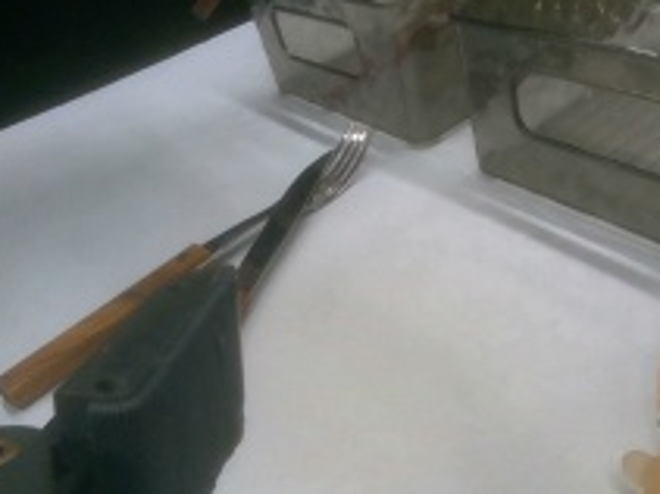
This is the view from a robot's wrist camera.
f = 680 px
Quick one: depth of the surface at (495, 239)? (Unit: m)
0.278 m
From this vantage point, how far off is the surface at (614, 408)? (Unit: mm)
200 mm
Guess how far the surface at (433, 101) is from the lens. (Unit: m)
0.340 m
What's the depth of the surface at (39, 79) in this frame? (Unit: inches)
42.2 in
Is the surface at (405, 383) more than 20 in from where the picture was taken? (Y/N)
N
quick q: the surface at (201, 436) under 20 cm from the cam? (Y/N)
Y
